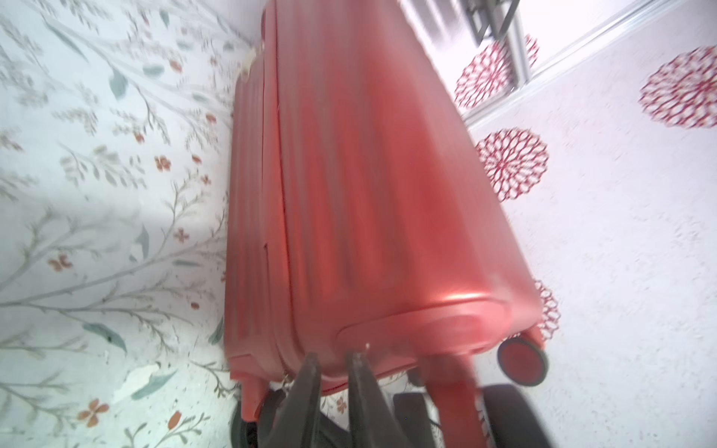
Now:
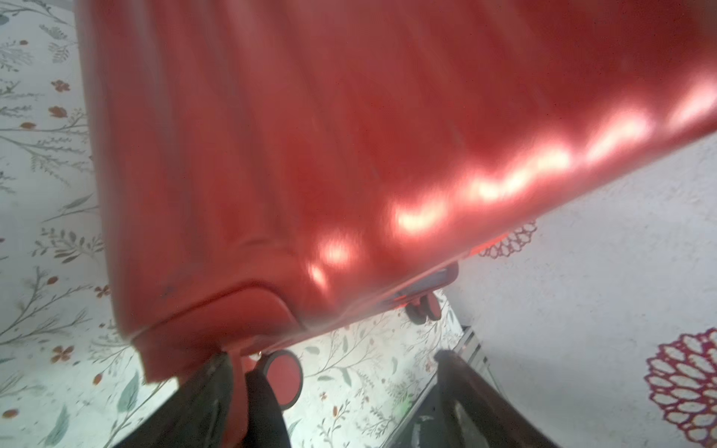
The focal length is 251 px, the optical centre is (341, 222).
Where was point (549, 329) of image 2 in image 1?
[562, 430]
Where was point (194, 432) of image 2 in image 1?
on the gripper
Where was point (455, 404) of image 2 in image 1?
on the gripper
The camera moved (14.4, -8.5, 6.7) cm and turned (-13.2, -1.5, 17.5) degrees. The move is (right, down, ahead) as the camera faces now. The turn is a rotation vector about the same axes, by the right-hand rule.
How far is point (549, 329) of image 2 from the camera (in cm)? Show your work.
Match in image 1: (562, 430)
Lens distortion: small, but non-square pixels can throw off triangulation
Depth ≈ 52.5 cm
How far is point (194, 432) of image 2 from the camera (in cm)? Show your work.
Match in image 1: it moves with the camera, so can't triangulate
Depth ≈ 7.0 cm
